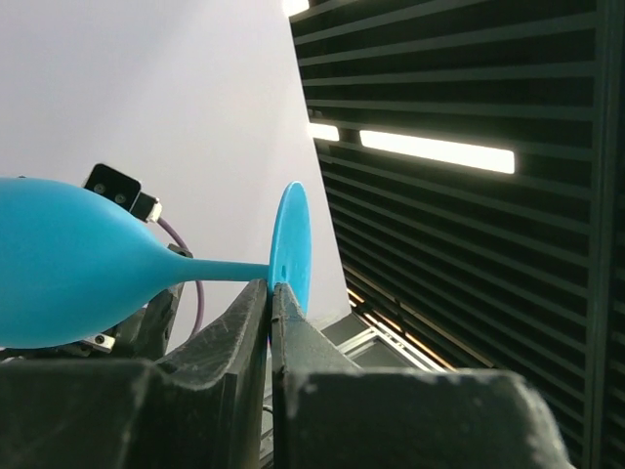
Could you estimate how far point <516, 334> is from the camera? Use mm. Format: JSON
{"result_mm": 2381}
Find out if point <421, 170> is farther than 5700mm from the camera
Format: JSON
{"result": false}
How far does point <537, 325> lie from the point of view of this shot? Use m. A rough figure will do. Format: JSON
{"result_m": 2.22}
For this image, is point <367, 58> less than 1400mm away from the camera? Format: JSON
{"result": false}
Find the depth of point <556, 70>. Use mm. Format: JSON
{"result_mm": 1632}
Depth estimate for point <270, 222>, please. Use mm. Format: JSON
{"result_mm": 847}
